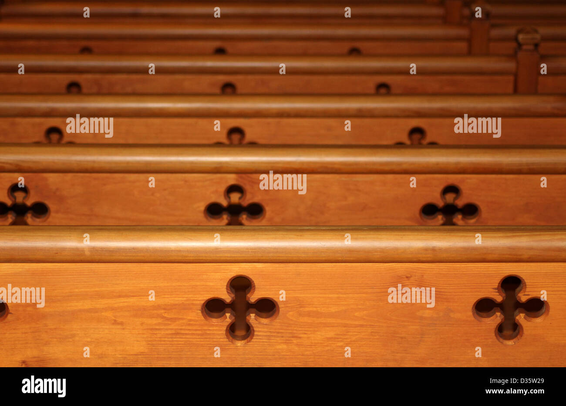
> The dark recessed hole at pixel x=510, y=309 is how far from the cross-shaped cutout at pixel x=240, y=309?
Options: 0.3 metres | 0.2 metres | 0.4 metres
0.4 metres
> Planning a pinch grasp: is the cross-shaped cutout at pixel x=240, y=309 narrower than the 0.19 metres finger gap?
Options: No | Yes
Yes
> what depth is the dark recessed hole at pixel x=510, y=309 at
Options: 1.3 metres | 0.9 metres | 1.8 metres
1.3 metres
